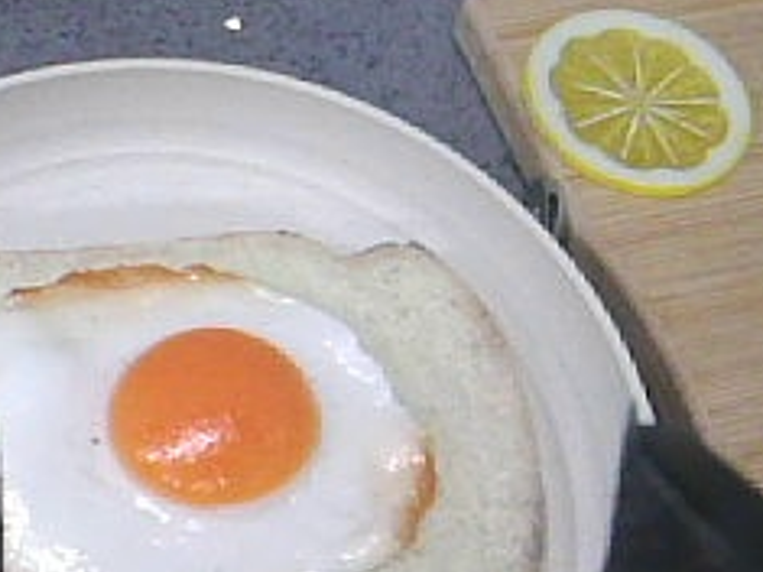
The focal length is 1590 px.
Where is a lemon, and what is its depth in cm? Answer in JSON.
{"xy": [637, 99], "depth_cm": 39.6}
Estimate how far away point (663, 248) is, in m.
0.374
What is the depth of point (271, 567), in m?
0.304
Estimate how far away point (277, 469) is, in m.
0.315
